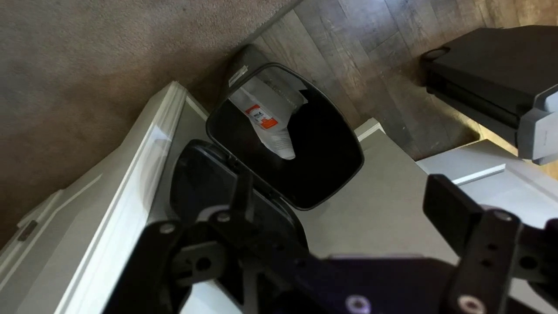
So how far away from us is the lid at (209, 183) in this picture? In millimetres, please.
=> Approximately 722 millimetres.
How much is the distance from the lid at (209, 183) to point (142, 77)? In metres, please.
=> They're about 0.696 metres apart.
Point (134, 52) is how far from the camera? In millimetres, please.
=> Approximately 1158 millimetres.
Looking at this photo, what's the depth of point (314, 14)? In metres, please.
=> Roughly 1.206 metres from the viewpoint.
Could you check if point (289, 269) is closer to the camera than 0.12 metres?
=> Yes
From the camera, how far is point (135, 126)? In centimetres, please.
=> It's roughly 96.3 centimetres from the lens.
